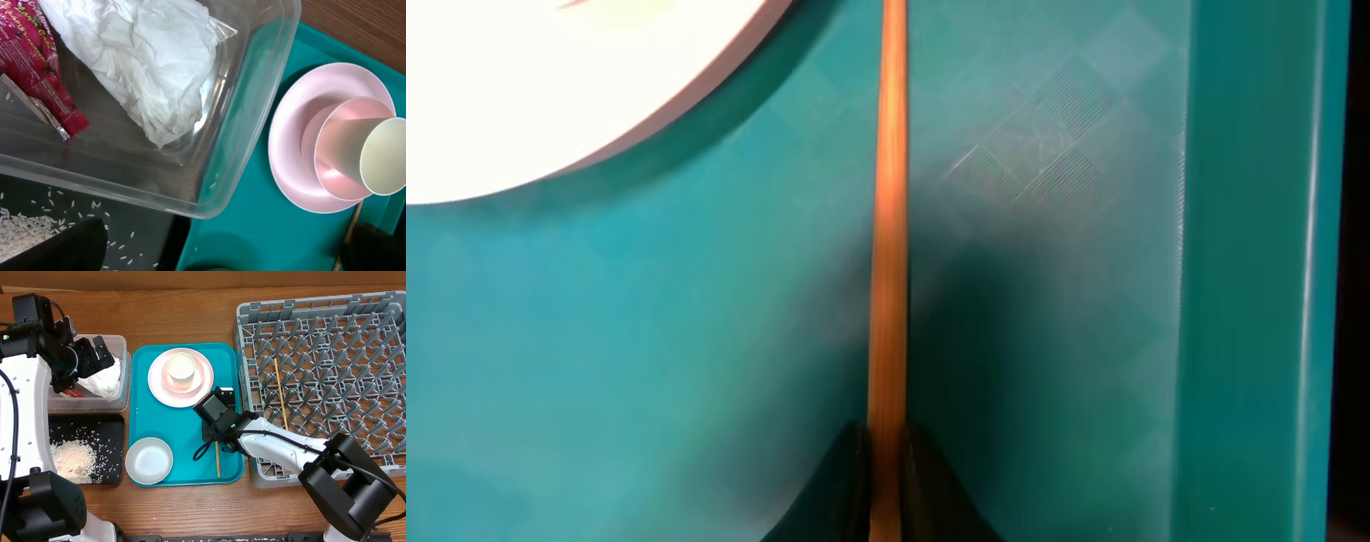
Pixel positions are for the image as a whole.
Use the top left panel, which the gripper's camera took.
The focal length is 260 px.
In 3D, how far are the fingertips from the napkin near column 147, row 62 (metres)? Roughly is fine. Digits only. 0.18
